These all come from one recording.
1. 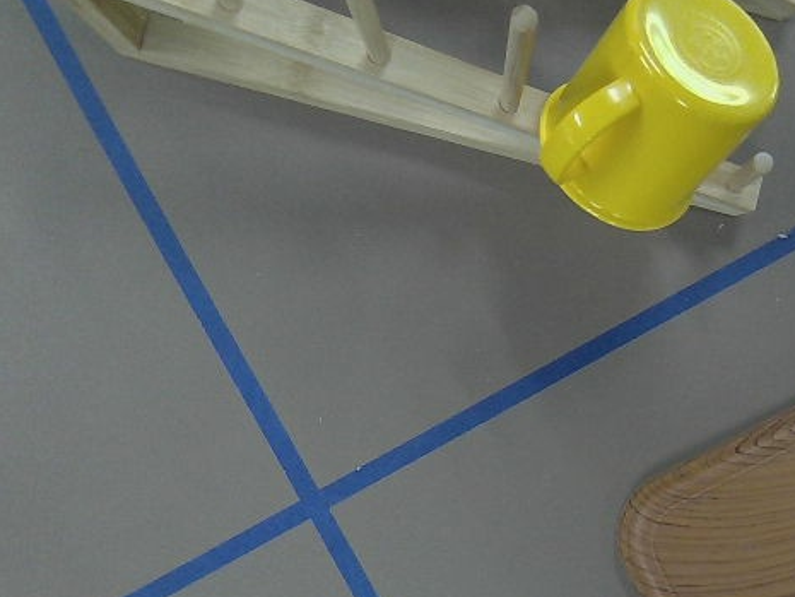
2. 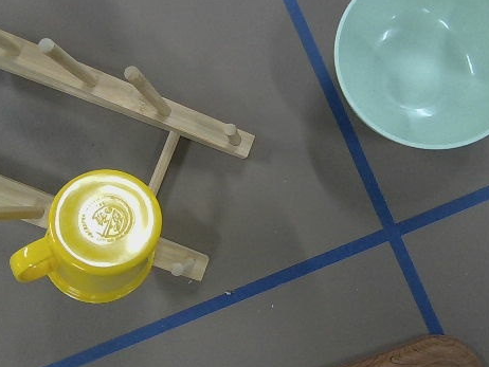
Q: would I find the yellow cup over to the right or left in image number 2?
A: left
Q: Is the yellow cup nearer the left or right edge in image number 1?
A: right
